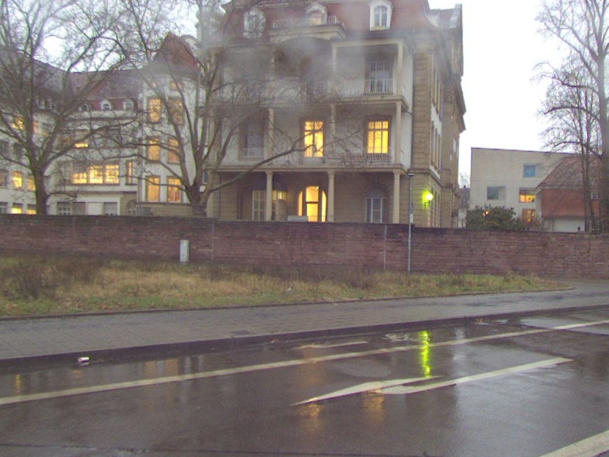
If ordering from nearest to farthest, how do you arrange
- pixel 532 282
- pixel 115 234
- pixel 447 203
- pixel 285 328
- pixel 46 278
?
1. pixel 285 328
2. pixel 46 278
3. pixel 532 282
4. pixel 115 234
5. pixel 447 203

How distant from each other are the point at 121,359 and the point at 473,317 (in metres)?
8.08

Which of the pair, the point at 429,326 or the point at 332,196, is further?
the point at 332,196

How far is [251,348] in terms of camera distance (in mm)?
9394

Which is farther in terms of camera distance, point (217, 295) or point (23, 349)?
point (217, 295)

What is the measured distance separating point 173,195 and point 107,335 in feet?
205

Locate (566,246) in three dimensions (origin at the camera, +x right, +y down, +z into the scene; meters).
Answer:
(13.22, 0.86, 30.74)

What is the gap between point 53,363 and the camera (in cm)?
808

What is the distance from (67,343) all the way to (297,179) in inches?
1454

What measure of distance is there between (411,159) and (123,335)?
35.6m

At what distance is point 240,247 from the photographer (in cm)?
3257

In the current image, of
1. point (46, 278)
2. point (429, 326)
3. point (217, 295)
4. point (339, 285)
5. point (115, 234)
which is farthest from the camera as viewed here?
point (115, 234)

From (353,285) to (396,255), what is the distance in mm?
13031

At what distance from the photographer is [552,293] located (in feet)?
62.9

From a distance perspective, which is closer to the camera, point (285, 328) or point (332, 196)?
point (285, 328)

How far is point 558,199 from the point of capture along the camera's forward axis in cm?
6710

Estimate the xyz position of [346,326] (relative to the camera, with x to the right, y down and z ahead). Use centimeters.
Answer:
(78, 173, 1128)

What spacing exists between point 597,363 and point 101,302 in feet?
29.5

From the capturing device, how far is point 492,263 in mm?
30313

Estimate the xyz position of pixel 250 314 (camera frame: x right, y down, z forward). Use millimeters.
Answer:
(-1046, 1627, 12156)

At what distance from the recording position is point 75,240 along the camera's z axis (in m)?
36.3

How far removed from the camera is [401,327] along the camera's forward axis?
12.2 meters

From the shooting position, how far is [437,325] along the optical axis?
12.7 m
